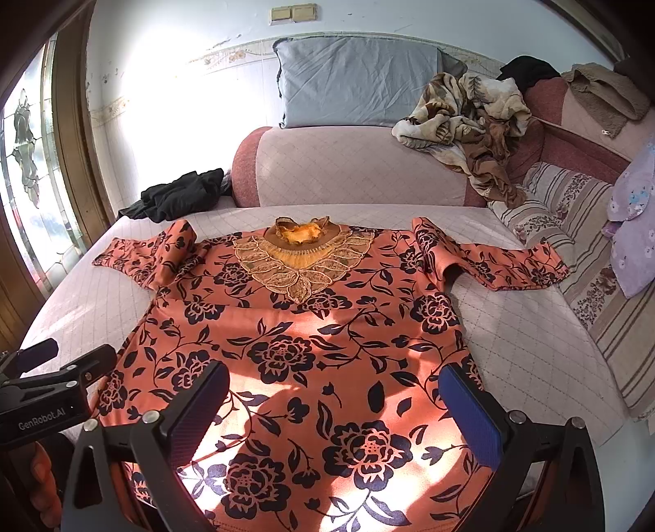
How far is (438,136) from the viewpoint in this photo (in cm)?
57.4

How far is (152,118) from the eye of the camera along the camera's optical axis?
70.7 centimetres

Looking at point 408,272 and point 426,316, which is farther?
point 408,272

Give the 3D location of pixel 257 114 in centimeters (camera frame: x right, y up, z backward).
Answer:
(-28.8, 66.7, -77.4)

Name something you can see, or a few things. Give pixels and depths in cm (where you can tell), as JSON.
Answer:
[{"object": "pink bolster", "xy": [360, 168], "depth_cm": 64.4}, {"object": "crumpled brown blanket", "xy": [471, 119], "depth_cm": 60.2}, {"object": "grey pillow", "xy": [356, 82], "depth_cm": 60.4}, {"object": "striped cushion", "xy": [573, 229]}]

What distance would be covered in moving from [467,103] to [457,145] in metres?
0.196

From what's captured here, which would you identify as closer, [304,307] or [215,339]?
[215,339]

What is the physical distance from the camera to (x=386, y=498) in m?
0.158

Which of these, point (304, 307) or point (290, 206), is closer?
point (304, 307)

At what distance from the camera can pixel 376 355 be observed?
0.276m

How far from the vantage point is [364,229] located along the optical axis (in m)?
0.503

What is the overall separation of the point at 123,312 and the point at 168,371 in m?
0.197

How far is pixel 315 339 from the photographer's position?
0.302 m

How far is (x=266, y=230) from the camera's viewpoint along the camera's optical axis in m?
0.513

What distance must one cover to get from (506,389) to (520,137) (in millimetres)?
774

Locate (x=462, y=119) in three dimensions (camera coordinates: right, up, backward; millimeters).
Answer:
(404, 517, -569)

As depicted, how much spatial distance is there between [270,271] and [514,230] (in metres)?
0.606

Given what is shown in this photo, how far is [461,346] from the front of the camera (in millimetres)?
278
